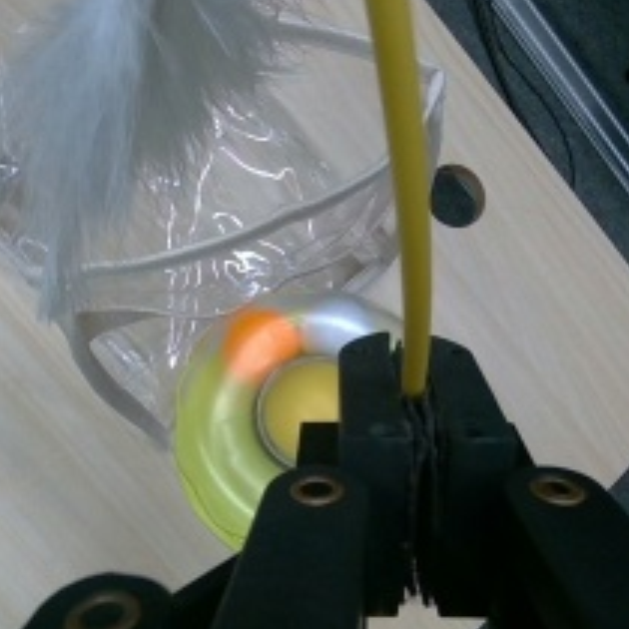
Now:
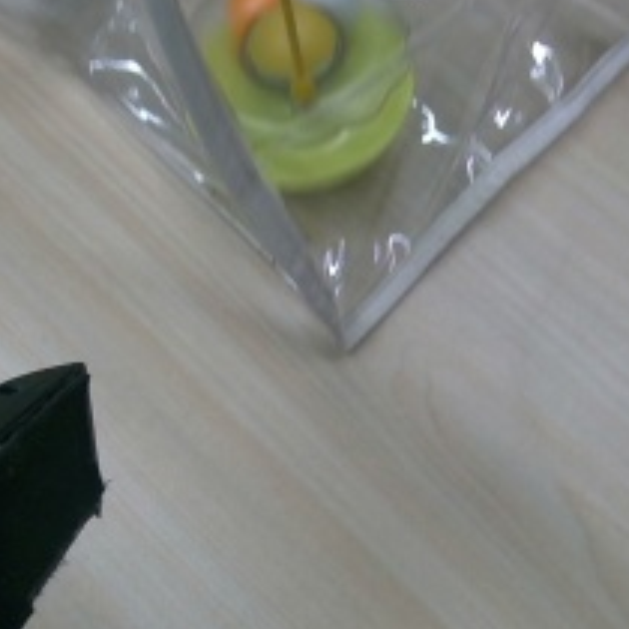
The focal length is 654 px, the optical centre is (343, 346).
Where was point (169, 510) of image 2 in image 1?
[46, 539]
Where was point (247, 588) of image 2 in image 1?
hidden
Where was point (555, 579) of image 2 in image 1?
hidden
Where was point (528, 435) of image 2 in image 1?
hidden
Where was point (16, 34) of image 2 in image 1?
out of view
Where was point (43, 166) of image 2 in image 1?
out of view
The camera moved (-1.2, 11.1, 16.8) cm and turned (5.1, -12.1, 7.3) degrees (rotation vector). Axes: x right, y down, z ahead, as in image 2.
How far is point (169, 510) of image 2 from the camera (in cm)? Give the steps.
Match in image 1: (46, 539)
Lens distortion: small
Corrected for the turn = (46, 539) rotated by (-5.1, 12.1, -7.3) degrees = (222, 616)
Disparity in y = 616 − 510 = 106 px
Pixels from centre = 616 − 346 = 270 px
Depth = (focal length × move down − pixels from centre × move ahead) ÷ disparity = (654 × 11.1 − 270 × 16.8) ÷ 106 = (7259.4 − 4536) ÷ 106 = 2723.4 ÷ 106 = 25.7 cm
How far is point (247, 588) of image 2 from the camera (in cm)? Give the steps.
Match in image 1: hidden, so can't triangulate
Depth by eye ≈ 24.7 cm
